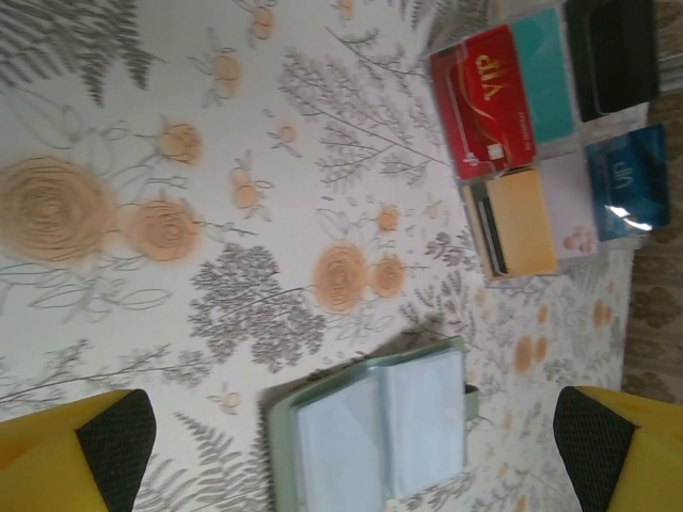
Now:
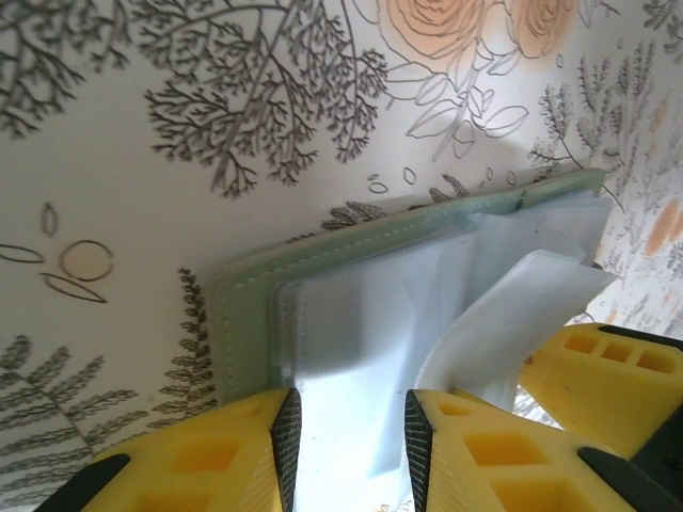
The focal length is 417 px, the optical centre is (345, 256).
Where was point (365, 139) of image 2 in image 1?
[320, 344]
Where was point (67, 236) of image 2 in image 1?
[228, 392]
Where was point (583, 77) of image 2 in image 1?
[419, 295]
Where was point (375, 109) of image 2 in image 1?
[322, 333]
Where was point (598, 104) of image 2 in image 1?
[434, 303]
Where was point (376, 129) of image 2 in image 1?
[324, 340]
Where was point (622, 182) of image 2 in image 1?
[471, 335]
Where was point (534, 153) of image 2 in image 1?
[402, 332]
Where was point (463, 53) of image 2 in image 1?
[355, 305]
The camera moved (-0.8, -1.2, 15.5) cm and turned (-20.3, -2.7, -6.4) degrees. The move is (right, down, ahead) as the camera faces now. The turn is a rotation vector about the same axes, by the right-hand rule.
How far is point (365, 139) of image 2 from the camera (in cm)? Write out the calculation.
In image 1: (320, 344)
Lens distortion: small
With the camera's turn undone = (320, 344) rotated by (20.3, 2.7, 6.4) degrees = (339, 193)
Disparity in y = 193 - 139 = 54 px
Pixels from centre = 193 - 256 = -63 px
Depth = (focal length · move down - pixels from centre · move ahead) / disparity = (417 · (-1.2) - (-63) · 15.5) / 54 = (-500.4 - (-976.5)) / 54 = 476.1 / 54 = 8.8 cm
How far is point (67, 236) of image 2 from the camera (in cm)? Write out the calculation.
In image 1: (228, 392)
Lens distortion: small
With the camera's turn undone = (228, 392) rotated by (20.3, 2.7, 6.4) degrees = (248, 227)
Disparity in x = 248 - 67 = 181 px
Pixels from centre = 248 - 345 = -97 px
Depth = (focal length · move right - pixels from centre · move ahead) / disparity = (417 · (-0.8) - (-97) · 15.5) / 181 = (-333.6 - (-1503.5)) / 181 = 1169.9 / 181 = 6.5 cm
